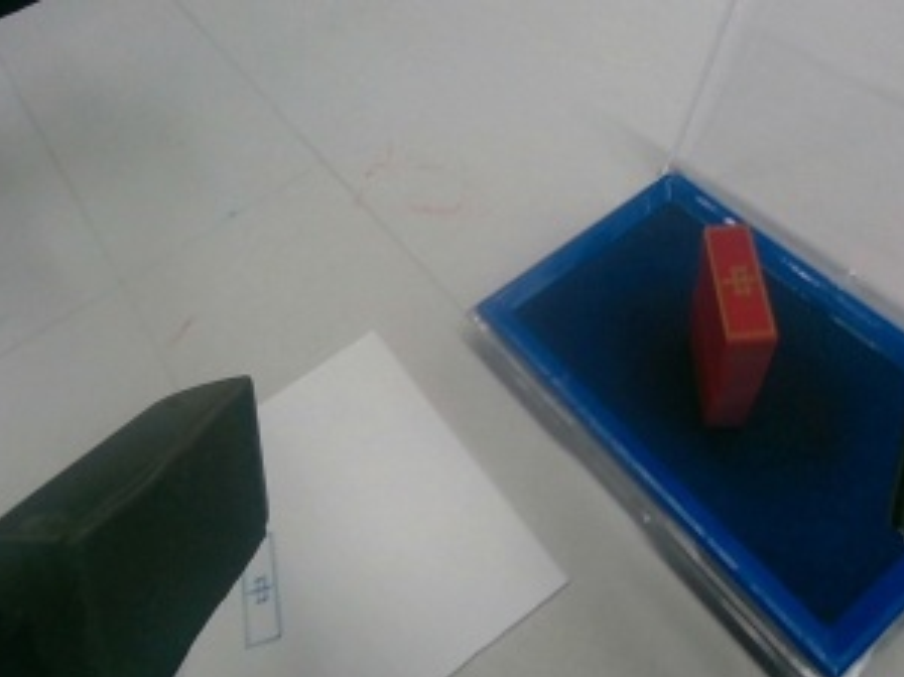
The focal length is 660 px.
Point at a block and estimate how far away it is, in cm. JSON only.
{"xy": [733, 321], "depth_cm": 13.8}
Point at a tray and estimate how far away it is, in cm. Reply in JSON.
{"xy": [588, 409], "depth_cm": 17.9}
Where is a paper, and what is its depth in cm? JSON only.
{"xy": [376, 512], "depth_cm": 18.9}
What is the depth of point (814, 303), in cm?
18.6
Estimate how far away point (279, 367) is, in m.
0.22
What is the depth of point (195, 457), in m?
0.07
